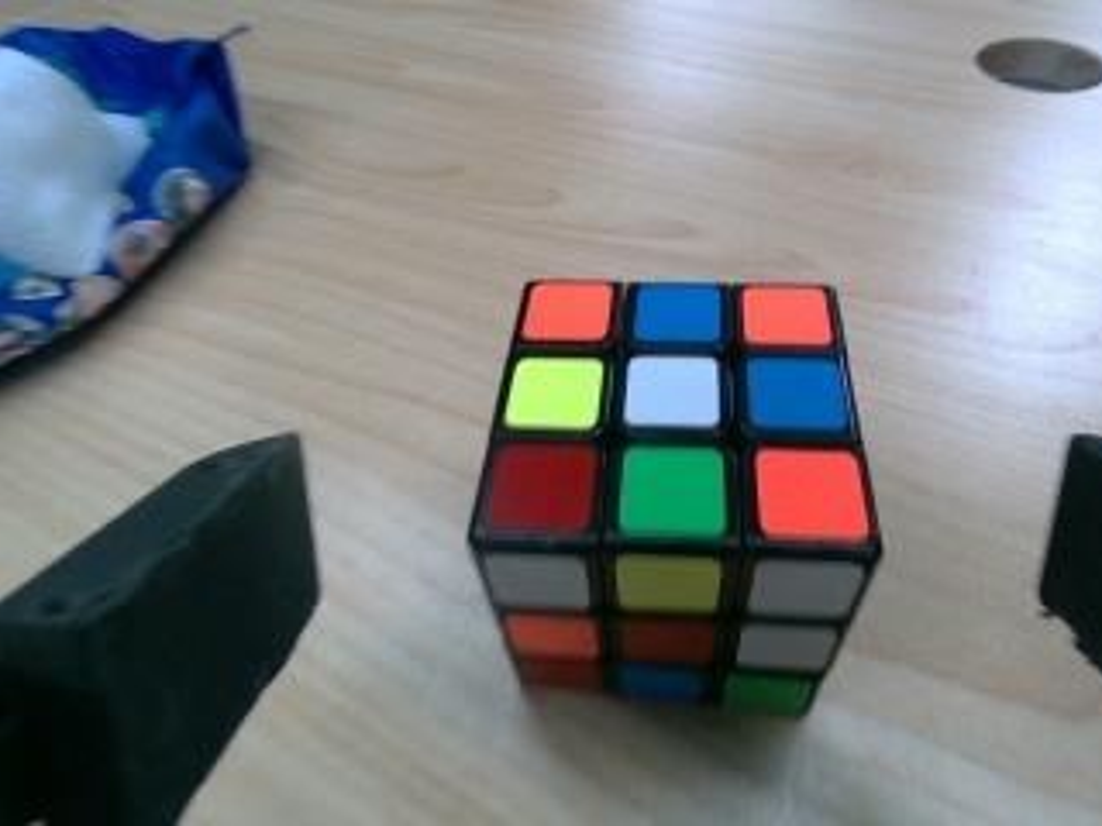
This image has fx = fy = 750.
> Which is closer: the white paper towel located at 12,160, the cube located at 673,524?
It looks like the cube is nearer.
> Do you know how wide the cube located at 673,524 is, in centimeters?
Somewhere near 5.4 cm.
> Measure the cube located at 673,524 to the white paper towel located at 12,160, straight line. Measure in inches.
I get 8.2 in.
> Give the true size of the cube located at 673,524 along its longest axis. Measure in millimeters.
About 76 mm, I think.
